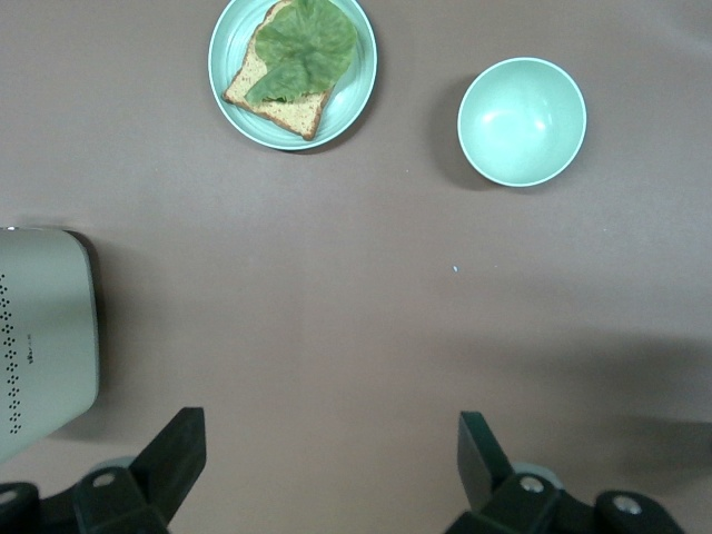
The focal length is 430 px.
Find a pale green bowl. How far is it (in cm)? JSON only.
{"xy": [521, 121], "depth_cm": 49.7}
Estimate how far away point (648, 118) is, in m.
0.50
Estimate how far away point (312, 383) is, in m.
0.56
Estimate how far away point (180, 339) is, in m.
0.57
